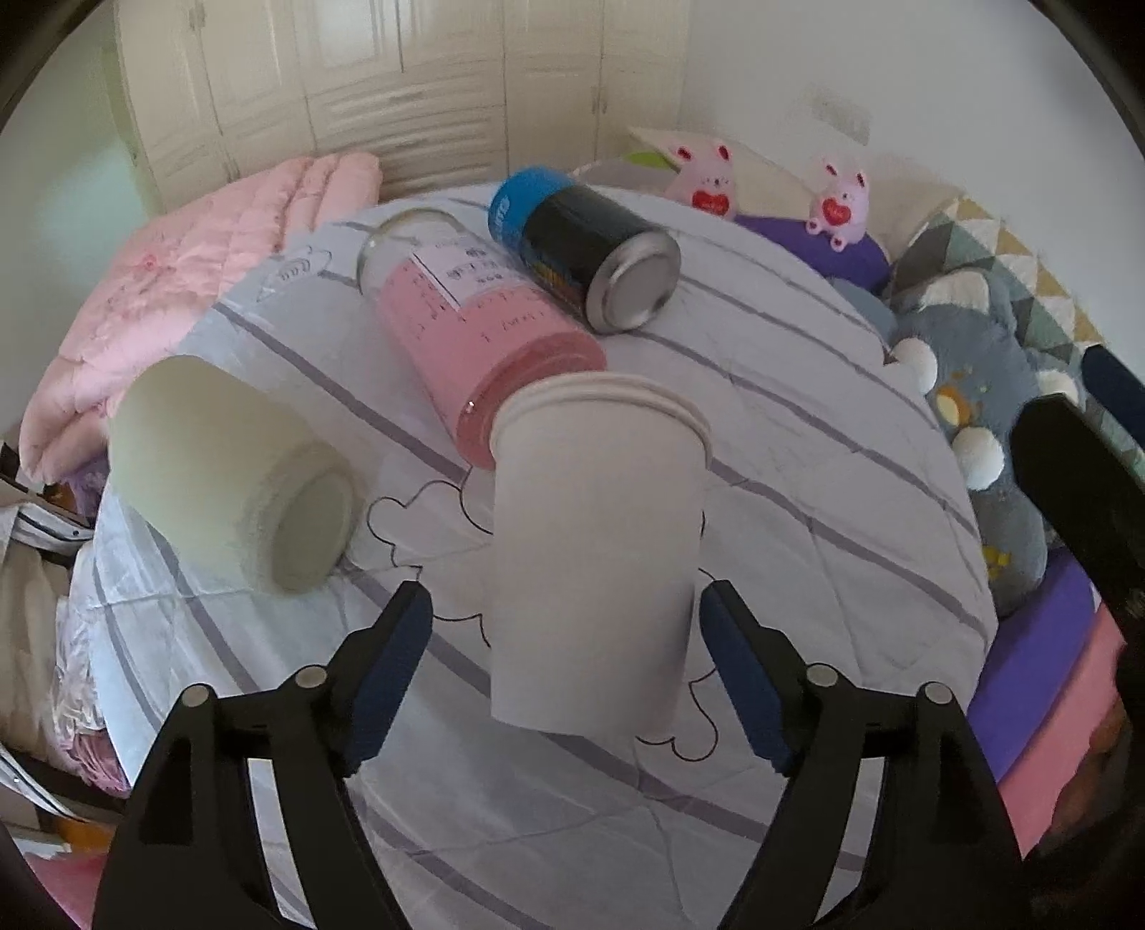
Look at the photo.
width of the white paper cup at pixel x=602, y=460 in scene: 5.9 cm
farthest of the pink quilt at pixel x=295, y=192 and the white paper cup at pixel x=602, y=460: The pink quilt
